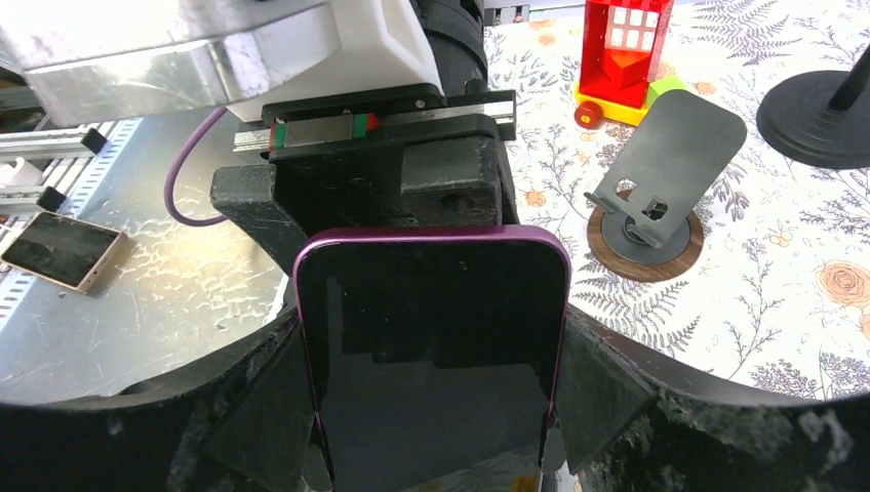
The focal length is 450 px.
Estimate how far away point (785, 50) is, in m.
0.463
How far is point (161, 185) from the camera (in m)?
0.568
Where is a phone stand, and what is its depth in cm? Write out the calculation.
Location: (644, 233)
Endpoints: (622, 275), (693, 94)
Size in pixels = sqrt((693 - 622)**2 + (275 - 94)**2) = 194 px
Real size ~ 14.6 cm
Distance = focal length * real size / size in pixels = 450 * 14.6 / 194 = 33.9 cm
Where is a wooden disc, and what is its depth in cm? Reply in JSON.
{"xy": [638, 272], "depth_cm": 36.7}
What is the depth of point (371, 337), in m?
0.119
